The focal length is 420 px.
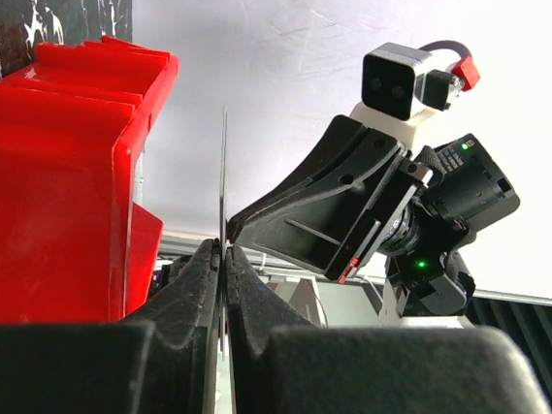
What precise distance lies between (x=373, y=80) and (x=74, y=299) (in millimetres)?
240

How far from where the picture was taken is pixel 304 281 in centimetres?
88.0

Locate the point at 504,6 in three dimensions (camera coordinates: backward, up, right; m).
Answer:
(-0.489, 0.223, 0.252)

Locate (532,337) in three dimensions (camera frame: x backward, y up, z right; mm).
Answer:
(-2629, -766, 1488)

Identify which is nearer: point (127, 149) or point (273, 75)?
point (127, 149)

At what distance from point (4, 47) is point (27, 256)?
0.362 ft

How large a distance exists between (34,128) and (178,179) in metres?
0.566

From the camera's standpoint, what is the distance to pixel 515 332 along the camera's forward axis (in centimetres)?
272.1

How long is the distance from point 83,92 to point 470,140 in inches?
11.53

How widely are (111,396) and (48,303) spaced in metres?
0.140

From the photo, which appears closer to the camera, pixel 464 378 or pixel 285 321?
pixel 464 378

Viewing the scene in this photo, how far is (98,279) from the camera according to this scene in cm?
14.2

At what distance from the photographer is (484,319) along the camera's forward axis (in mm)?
2913

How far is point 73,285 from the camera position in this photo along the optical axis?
0.143 m

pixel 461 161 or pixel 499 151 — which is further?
pixel 499 151

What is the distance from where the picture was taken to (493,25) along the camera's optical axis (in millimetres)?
505

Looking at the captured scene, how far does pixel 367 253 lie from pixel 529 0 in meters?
0.389

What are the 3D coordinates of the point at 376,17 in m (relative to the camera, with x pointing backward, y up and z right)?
(-0.495, 0.219, 0.115)

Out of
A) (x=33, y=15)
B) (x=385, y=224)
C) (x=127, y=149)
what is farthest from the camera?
(x=385, y=224)

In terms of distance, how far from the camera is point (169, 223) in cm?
77.4

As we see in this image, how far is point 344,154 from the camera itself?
0.286 meters

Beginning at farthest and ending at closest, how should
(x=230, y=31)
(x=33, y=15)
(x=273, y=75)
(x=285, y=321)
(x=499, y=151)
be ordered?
(x=499, y=151) > (x=273, y=75) > (x=230, y=31) > (x=33, y=15) > (x=285, y=321)

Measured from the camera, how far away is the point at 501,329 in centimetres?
279.8
